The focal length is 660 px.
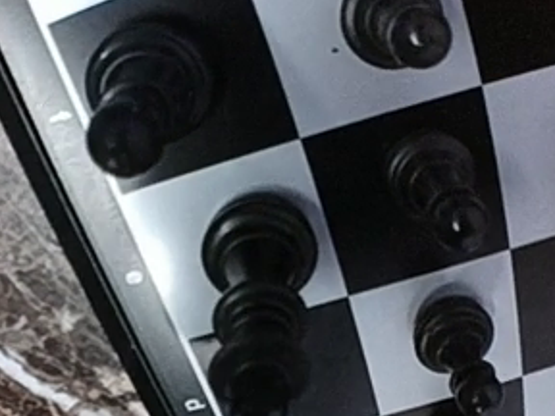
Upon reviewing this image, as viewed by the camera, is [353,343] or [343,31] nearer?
[343,31]

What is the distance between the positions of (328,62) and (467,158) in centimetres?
2.7

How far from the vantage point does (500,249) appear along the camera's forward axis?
0.12m

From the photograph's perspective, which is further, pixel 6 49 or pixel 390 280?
pixel 390 280

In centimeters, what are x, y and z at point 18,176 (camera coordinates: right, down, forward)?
(-5.2, -0.7, 12.6)

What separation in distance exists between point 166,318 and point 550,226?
0.07 m

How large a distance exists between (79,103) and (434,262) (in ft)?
0.22

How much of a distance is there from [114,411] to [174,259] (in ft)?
0.19

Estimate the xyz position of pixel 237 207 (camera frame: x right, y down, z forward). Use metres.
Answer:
(-0.006, 0.000, 0.108)

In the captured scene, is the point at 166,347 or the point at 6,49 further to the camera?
the point at 166,347

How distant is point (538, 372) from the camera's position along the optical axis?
130mm

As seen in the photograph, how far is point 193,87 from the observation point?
9.6 cm

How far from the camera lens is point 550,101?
0.11 m

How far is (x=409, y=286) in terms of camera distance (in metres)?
0.12

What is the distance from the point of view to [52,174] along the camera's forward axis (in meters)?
0.11

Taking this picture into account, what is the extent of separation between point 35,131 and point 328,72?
0.05 meters

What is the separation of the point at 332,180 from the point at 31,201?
0.06 meters

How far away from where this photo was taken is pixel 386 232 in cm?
11.5

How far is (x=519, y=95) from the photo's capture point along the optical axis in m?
0.11

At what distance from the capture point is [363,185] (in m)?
0.11

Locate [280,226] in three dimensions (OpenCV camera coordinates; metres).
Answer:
(0.000, 0.003, 0.106)
